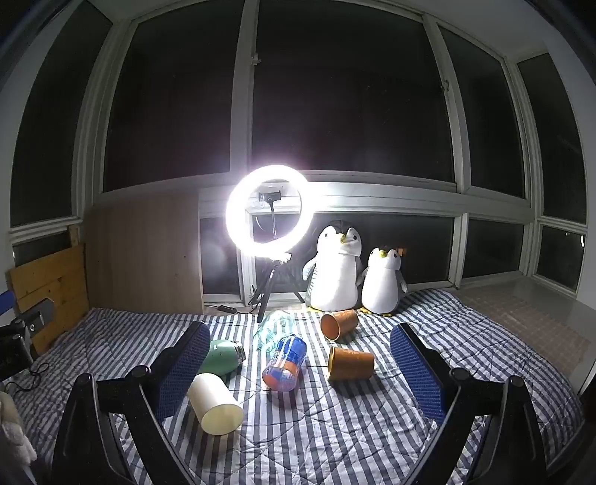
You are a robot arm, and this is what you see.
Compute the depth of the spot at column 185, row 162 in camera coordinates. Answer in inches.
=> ~27.0 inches
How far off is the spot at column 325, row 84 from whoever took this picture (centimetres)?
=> ~68.5 centimetres
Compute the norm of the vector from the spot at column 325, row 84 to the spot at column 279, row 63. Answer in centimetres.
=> ~20.3 centimetres
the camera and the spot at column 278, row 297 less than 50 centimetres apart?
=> no
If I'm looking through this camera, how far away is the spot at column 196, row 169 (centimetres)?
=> ~69.7 centimetres
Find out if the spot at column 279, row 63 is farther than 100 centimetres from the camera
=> no
